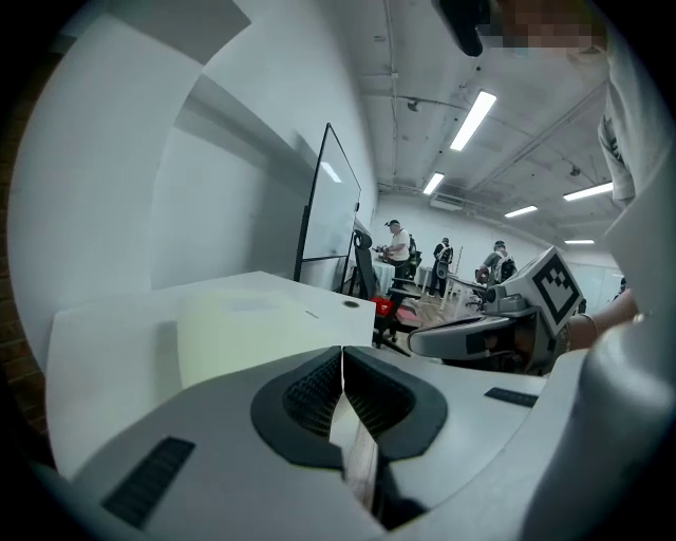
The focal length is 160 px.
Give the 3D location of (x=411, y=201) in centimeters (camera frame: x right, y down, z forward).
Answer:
(226.4, -209.4, 451.8)

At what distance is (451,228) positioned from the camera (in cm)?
424.5

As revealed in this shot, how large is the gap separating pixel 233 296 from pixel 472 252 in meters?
5.742

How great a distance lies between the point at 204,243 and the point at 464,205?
19.187 ft

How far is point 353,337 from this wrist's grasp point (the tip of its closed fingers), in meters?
0.279

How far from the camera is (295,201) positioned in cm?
117.5

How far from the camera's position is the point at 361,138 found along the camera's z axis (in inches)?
79.17

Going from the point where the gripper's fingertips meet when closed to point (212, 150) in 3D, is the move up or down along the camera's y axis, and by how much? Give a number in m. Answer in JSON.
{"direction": "up", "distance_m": 0.562}

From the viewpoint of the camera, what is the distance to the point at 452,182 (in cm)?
348.2

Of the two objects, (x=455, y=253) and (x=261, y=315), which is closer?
(x=261, y=315)

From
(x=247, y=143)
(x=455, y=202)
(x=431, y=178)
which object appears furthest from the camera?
(x=455, y=202)

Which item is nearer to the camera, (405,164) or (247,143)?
(247,143)

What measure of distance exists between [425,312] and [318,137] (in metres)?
3.096

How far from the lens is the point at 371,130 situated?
89.24 inches

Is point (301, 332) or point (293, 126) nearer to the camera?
point (301, 332)

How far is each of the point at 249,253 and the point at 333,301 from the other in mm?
638

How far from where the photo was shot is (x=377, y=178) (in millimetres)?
4147

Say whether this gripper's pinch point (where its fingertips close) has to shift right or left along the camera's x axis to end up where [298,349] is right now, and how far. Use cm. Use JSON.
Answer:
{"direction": "left", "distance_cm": 8.7}

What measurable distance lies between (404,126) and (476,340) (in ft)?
11.233

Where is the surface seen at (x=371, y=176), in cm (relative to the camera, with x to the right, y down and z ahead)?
(73.3, -207.7, 329.7)

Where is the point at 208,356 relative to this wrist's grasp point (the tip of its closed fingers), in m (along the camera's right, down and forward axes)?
(-0.223, 0.093, 0.089)

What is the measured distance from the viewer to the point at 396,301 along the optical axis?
3.654ft

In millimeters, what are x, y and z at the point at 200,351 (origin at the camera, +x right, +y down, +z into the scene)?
(-235, 142, 200)

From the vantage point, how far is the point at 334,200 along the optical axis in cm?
117.5

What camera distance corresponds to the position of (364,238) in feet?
4.447

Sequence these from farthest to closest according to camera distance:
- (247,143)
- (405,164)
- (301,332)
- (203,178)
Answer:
(405,164)
(247,143)
(203,178)
(301,332)

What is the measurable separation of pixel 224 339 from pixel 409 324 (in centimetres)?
122.2
